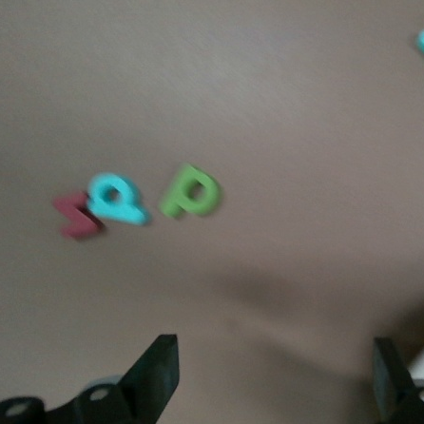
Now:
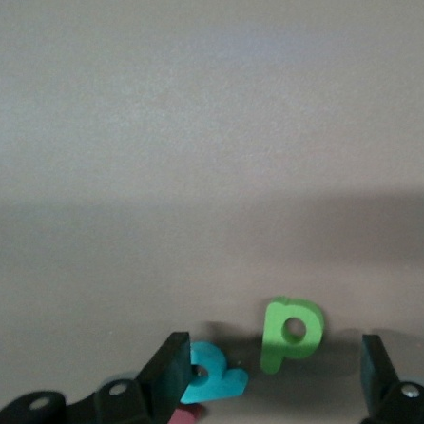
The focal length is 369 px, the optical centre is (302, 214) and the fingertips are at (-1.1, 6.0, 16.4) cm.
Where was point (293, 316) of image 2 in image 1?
[197, 179]
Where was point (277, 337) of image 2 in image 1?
[180, 190]
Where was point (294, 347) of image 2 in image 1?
[191, 204]
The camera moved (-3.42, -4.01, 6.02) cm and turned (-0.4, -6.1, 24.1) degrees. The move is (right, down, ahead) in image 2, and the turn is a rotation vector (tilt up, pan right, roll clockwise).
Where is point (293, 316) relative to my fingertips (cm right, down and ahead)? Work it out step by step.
In image 1: (197, 179)
Lens distortion: small
With the camera's turn undone = (197, 179) rotated by (0.4, 6.1, -24.1) degrees = (232, 214)
Parallax in y = 214 - 316 = -102 px
Pixels from centre = 214 - 214 = 0 px
Depth = (focal length × move down - pixels from centre × move ahead) / parallax = (369 × (-4.01) - 0 × 6.02) / (-102) = (-1479.69 - 0) / (-102) = -1479.69 / (-102) = 14.5 cm
Right of the camera = (x - centre x) × depth / focal length = (293 - 302) × 14.5 / 369 = -0.4 cm
Down from the camera = (y - centre y) × depth / focal length = (316 - 214) × 14.5 / 369 = 4.0 cm
From the fingertips = (right, down, depth) - fingertips = (-0.4, 4.0, 14.5) - (-1.1, 6.0, 16.4) = (0.7, -2.0, -1.9) cm
Is that point where the fingertips would close? no
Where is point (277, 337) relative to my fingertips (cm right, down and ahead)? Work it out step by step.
In image 1: (180, 190)
Lens distortion: small
With the camera's turn undone = (180, 190) rotated by (0.4, 6.1, -24.1) degrees = (221, 231)
Parallax in y = 231 - 337 = -106 px
Pixels from centre = 231 - 214 = 17 px
Depth = (focal length × move down - pixels from centre × move ahead) / parallax = (369 × (-4.01) - 17 × 6.02) / (-106) = (-1479.69 - 102.34) / (-106) = -1582.03 / (-106) = 14.9 cm
Right of the camera = (x - centre x) × depth / focal length = (277 - 302) × 14.9 / 369 = -1.0 cm
Down from the camera = (y - centre y) × depth / focal length = (337 - 214) × 14.9 / 369 = 5.0 cm
From the fingertips = (right, down, depth) - fingertips = (-1.0, 5.0, 14.9) - (-1.1, 6.0, 16.4) = (0.1, -1.0, -1.5) cm
Is that point where the fingertips would close? maybe
